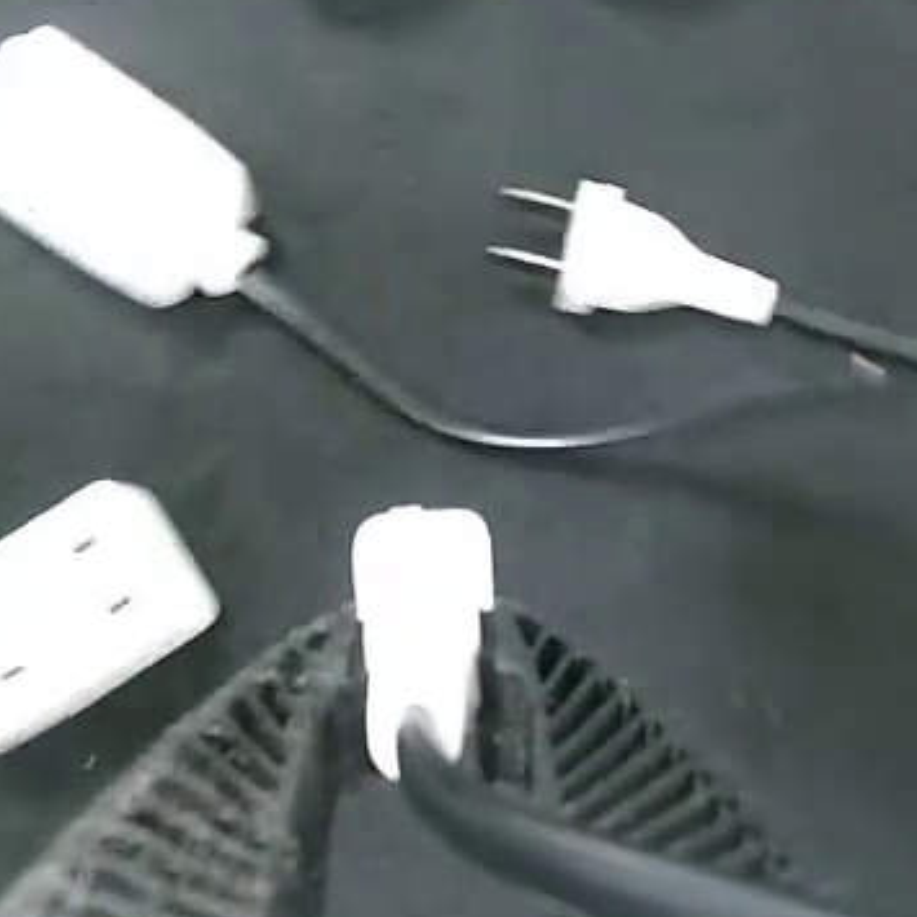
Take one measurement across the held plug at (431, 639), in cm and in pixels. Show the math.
Actual size ≈ 1.3 cm
Opposite edges: (363, 644), (482, 637)
Apparent size = √((482 − 363)² + (644 − 637)²) = 119 px
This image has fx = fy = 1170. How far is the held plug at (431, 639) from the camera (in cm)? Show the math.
Distance from the camera = focal length × actual size ÷ apparent size = 1170 × 1.3 ÷ 119 = 12.8 cm
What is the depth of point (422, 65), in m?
0.240
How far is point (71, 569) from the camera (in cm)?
20.1
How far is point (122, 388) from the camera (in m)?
0.226
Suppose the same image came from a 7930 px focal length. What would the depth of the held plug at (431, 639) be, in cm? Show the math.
Distance from the camera = focal length × actual size ÷ apparent size = 7930 × 1.3 ÷ 119 = 86.6 cm
